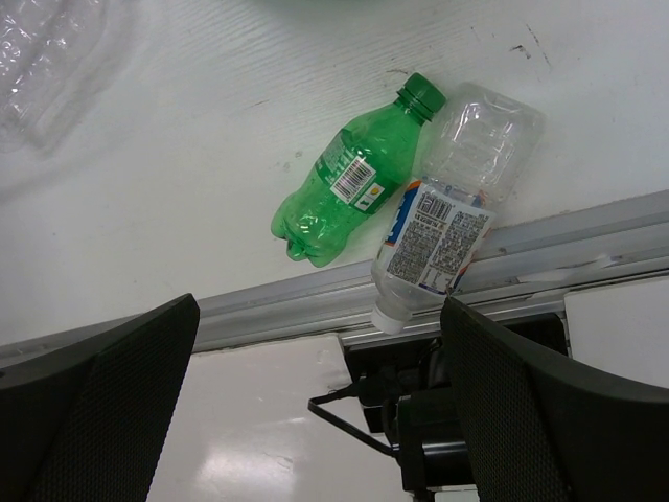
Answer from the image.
Operator: i need the depth for the point at (351, 153)
Tell me briefly.
Robot: Maybe 279 millimetres.
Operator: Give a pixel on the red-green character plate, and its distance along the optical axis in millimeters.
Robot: No red-green character plate in view, so I can't say.
Operator: Estimate the true distance between the tabletop @ (158, 157) and the point at (327, 481). Tell me briefly.
Robot: Around 401 millimetres, point to point.
